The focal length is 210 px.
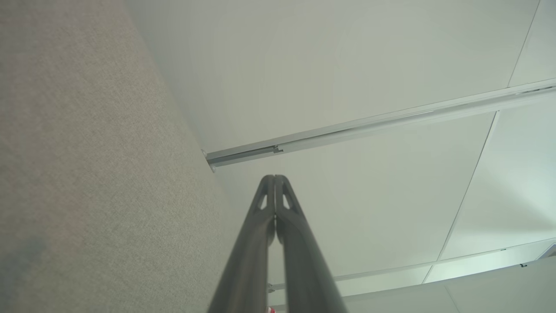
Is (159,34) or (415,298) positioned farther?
(415,298)

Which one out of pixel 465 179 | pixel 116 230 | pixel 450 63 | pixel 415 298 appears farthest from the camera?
pixel 415 298

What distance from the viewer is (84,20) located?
0.630 feet

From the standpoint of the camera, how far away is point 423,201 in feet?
2.919

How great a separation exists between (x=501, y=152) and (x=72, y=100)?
113.8 cm

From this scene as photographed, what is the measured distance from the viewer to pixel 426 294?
1.173 m

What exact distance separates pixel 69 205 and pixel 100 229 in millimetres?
30

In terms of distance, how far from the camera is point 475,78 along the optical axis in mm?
603

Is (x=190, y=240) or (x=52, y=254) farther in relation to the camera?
(x=190, y=240)

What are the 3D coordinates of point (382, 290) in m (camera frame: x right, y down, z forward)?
(0.624, 0.744, 1.260)

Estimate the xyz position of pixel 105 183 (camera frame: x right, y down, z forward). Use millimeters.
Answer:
(-148, 14, 178)

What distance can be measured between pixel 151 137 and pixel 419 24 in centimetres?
65.8

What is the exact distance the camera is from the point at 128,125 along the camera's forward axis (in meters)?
0.222

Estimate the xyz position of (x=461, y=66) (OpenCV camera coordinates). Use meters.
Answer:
(0.520, -0.287, 0.582)

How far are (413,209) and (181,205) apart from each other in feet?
3.188

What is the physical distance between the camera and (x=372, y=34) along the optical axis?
0.533 m

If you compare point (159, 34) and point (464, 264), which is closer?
point (159, 34)

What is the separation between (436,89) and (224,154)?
69.6 cm

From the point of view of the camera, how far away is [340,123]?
69.4cm

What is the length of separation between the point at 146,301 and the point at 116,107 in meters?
0.191

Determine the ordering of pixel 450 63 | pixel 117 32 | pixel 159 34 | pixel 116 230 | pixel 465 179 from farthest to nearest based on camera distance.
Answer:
pixel 465 179 > pixel 450 63 > pixel 159 34 > pixel 117 32 > pixel 116 230

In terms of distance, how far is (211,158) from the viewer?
743 millimetres

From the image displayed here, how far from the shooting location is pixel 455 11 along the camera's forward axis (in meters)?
0.495
